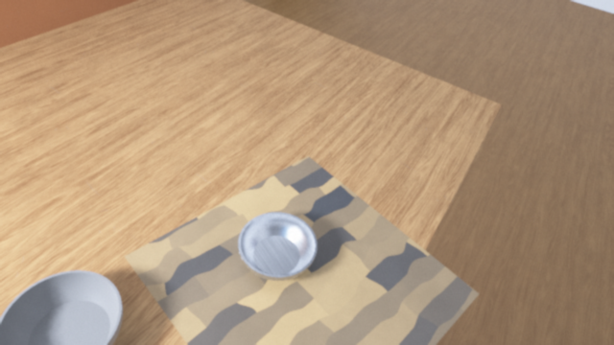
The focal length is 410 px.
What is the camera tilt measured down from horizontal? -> 44 degrees.
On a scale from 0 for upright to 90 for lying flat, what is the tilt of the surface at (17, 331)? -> 32 degrees.
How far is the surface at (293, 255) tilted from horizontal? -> 0 degrees.
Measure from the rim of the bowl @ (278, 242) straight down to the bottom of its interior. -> 1.1 in.
